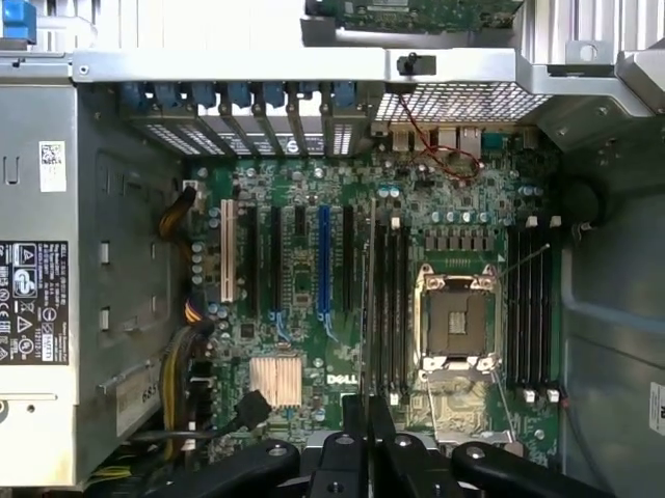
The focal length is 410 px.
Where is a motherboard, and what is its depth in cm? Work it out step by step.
Location: (306, 261)
Endpoints: (189, 298), (558, 296)
Apparent size = √((558 − 189)² + (298 − 296)²) = 369 px
True size ≈ 31.7 cm
Depth = focal length × true size / apparent size = 410 × 31.7 / 369 = 35.2 cm
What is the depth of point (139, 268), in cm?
27.8
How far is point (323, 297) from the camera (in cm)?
34.9
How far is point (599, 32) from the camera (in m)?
0.376
